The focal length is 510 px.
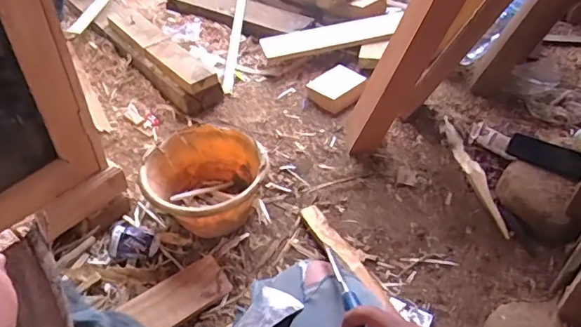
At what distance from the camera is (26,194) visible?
0.957 meters

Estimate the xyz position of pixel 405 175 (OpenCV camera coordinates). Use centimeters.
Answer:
(26.6, 2.7, 116.5)

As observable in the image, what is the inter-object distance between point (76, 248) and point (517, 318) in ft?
2.777

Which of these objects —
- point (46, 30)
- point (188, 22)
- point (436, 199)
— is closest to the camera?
point (46, 30)

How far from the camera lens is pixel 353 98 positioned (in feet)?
4.421

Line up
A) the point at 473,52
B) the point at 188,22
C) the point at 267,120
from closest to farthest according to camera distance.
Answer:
1. the point at 267,120
2. the point at 473,52
3. the point at 188,22

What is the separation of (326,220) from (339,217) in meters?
0.033

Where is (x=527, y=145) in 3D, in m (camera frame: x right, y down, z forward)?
(0.516, -0.039, 1.103)

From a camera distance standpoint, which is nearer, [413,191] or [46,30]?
[46,30]

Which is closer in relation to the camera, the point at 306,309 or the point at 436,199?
the point at 306,309

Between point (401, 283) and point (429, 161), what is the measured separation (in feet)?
1.074

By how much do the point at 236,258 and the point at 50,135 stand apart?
43.2cm

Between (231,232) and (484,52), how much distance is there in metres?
0.905

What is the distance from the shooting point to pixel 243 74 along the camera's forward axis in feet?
4.891

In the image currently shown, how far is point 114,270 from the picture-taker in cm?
101.2

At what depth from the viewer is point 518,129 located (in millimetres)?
1259

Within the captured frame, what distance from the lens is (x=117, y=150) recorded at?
50.96 inches

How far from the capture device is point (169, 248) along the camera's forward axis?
1.057 m

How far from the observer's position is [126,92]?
1471 millimetres

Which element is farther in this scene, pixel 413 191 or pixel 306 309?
pixel 413 191

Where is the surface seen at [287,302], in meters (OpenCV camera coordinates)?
(-0.004, 0.186, 0.675)

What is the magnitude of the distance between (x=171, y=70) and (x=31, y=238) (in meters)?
0.908

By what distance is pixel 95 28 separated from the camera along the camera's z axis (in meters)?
1.659
